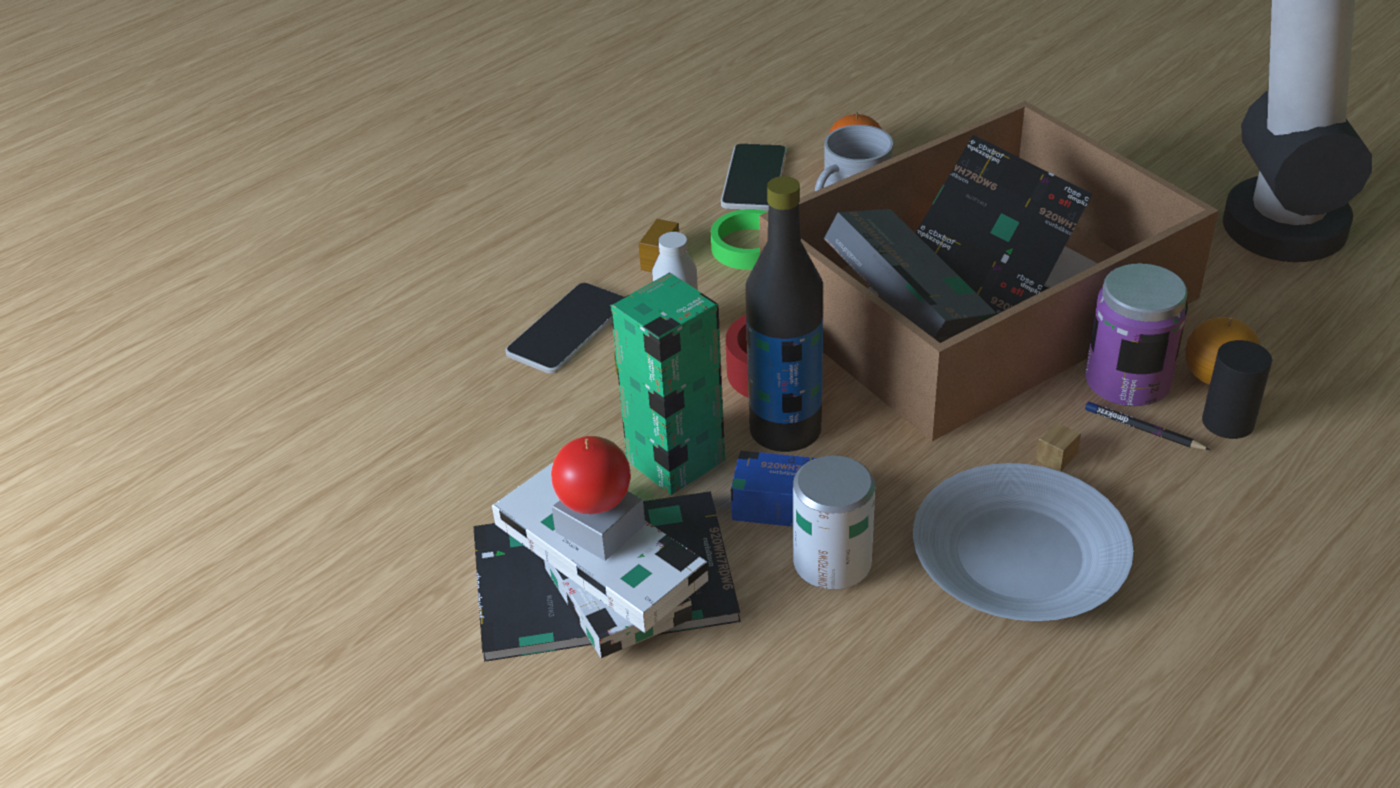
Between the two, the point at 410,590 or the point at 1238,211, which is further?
the point at 1238,211

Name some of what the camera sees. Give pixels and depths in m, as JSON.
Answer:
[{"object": "box", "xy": [907, 272], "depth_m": 1.573}, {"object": "phone", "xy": [564, 329], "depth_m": 1.706}]

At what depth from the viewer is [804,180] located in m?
1.932

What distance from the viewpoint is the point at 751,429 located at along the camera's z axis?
61.56 inches

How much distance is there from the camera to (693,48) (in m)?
2.211

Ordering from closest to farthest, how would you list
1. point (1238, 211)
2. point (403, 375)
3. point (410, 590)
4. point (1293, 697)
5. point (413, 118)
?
1. point (1293, 697)
2. point (410, 590)
3. point (403, 375)
4. point (1238, 211)
5. point (413, 118)

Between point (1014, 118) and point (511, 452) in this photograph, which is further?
point (1014, 118)

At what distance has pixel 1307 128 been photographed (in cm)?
166.9

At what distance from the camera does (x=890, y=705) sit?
1.302 m

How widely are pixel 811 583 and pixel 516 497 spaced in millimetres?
289

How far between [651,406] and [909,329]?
27.3cm

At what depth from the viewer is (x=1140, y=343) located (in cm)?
151.7

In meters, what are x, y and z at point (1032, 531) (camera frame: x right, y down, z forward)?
(0.320, 0.132, 1.445)

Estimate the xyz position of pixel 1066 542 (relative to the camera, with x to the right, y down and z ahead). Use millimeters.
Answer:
(350, 142, 1432)

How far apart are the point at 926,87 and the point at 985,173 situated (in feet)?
1.448

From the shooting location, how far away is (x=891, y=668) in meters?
1.332

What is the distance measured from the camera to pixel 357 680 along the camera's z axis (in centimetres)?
134.8

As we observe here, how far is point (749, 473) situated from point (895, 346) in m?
0.211
